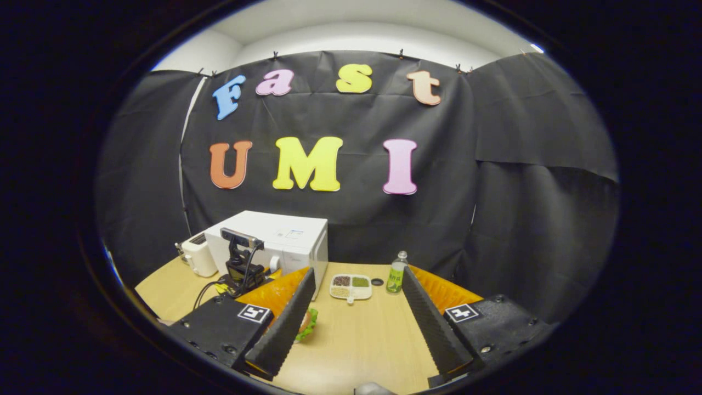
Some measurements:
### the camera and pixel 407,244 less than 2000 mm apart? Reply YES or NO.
YES.

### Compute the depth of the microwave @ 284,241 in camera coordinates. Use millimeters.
487 mm.

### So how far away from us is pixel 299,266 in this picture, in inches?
17.6 in.

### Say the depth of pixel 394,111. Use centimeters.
76.1 cm.

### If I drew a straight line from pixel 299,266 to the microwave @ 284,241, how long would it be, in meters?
0.096 m.

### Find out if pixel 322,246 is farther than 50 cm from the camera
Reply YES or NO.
YES.

